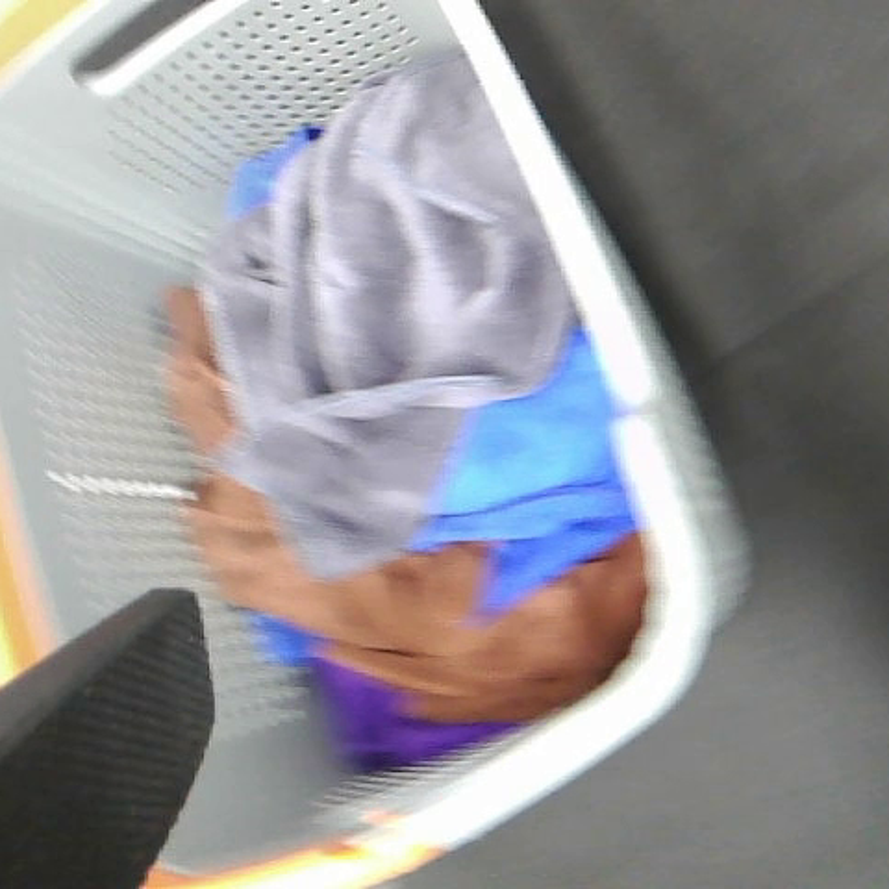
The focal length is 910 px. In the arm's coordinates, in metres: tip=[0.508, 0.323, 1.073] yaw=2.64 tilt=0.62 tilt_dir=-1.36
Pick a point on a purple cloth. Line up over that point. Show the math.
Purple cloth: at (404, 725)
Where the gripper would land: (848, 539)
Offset right in the image: about -0.200 m
Offset up in the image: about -0.094 m
Image right, in the arm's axes = (cos(yaw), sin(yaw)) = (cos(2.64), sin(2.64)) = (-0.877, 0.481)
Image up, in the arm's axes = (-sin(yaw), cos(yaw)) = (-0.481, -0.877)
Move = offset right * image right + offset up * image up = -0.200 * (-0.877, 0.481) + (-0.094) * (-0.481, -0.877) = (0.221, -0.014) m
Target = tip + move = (0.508, 0.323) + (0.221, -0.014) = (0.729, 0.309) m
Length of the move = sqrt(0.221^2 + (-0.014)^2) = 0.221 m
Already lined up (within 0.02 m)? 0.221 >= 0.02, so no
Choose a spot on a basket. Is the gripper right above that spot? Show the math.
Basket: at (682, 538)
Where the gripper would land: (848, 539)
Offset right in the image: about -0.024 m
Offset up in the image: about 0.008 m
Image right, in the arm's axes = (cos(yaw), sin(yaw)) = (cos(2.64), sin(2.64)) = (-0.877, 0.481)
Image up, in the arm's axes = (-sin(yaw), cos(yaw)) = (-0.481, -0.877)
Move = offset right * image right + offset up * image up = -0.024 * (-0.877, 0.481) + 0.008 * (-0.481, -0.877) = (0.017, -0.019) m
Target = tip + move = (0.508, 0.323) + (0.017, -0.019) = (0.525, 0.304) m
Length of the move = sqrt(0.017^2 + (-0.019)^2) = 0.025 m
Lined up (within 0.02 m)? 0.025 >= 0.02, so no
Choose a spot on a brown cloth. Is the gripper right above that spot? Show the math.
Brown cloth: at (452, 632)
Where the gripper would land: (848, 539)
Offset right in the image: about -0.163 m
Offset up in the image: about -0.045 m
Image right, in the arm's axes = (cos(yaw), sin(yaw)) = (cos(2.64), sin(2.64)) = (-0.877, 0.481)
Image up, in the arm's axes = (-sin(yaw), cos(yaw)) = (-0.481, -0.877)
Move = offset right * image right + offset up * image up = -0.163 * (-0.877, 0.481) + (-0.045) * (-0.481, -0.877) = (0.165, -0.039) m
Target = tip + move = (0.508, 0.323) + (0.165, -0.039) = (0.673, 0.284) m
Length of the move = sqrt(0.165^2 + (-0.039)^2) = 0.170 m
Lined up (within 0.02 m)? 0.170 >= 0.02, so no
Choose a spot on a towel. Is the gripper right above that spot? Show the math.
Towel: at (367, 315)
Where the gripper would land: (848, 539)
Offset right in the image: about -0.216 m
Offset up in the image: about 0.104 m
Image right, in the arm's axes = (cos(yaw), sin(yaw)) = (cos(2.64), sin(2.64)) = (-0.877, 0.481)
Image up, in the arm's axes = (-sin(yaw), cos(yaw)) = (-0.481, -0.877)
Move = offset right * image right + offset up * image up = -0.216 * (-0.877, 0.481) + 0.104 * (-0.481, -0.877) = (0.139, -0.195) m
Target = tip + move = (0.508, 0.323) + (0.139, -0.195) = (0.647, 0.128) m
Length of the move = sqrt(0.139^2 + (-0.195)^2) = 0.239 m
Lined up (within 0.02 m)? 0.239 >= 0.02, so no
